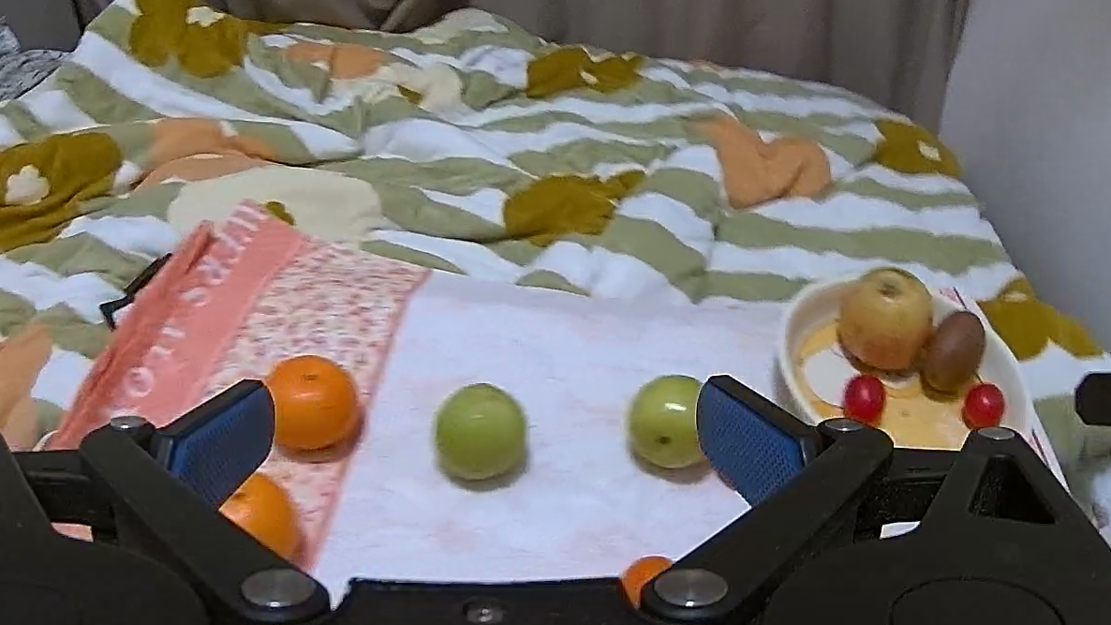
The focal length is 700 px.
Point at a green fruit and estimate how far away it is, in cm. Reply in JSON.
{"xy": [481, 430], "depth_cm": 36.5}
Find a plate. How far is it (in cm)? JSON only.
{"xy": [805, 325], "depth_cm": 46.3}
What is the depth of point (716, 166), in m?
0.955
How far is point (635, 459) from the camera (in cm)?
39.3
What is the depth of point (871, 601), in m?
0.054
